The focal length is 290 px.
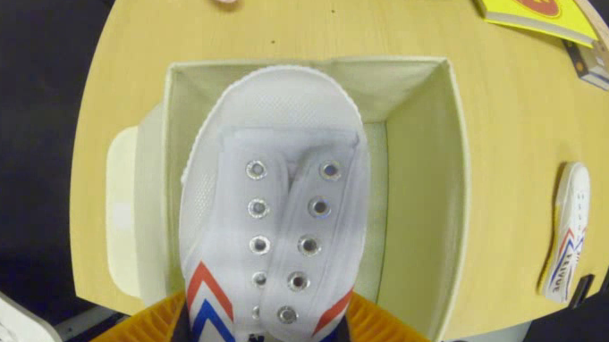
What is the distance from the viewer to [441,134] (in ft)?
0.605

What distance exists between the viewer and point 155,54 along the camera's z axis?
0.342 m

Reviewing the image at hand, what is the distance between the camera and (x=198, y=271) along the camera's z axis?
0.327 ft

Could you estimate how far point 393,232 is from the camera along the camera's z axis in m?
0.278

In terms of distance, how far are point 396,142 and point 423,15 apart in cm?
27.0

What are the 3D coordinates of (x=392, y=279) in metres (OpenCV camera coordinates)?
(0.092, 0.121, 0.261)

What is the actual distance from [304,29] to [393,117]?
0.624ft

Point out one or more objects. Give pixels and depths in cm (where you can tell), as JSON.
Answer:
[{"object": "yellow book", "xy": [529, 3]}, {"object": "white canvas shoe", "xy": [270, 210]}, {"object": "open storage box", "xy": [419, 192], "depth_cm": 22.3}, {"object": "smaller book", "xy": [603, 54]}]

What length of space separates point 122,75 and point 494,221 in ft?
1.863

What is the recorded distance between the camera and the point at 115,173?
0.316 metres

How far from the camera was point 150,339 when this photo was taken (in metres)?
0.080

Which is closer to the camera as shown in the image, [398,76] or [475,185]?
[398,76]

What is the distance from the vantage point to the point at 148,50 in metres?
0.344

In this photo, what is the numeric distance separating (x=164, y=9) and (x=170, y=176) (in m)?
0.394

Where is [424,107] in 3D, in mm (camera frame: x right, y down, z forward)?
(94, -56, 205)

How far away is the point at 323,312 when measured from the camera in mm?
101

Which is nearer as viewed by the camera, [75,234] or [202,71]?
[202,71]

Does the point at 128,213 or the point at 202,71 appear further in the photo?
the point at 128,213
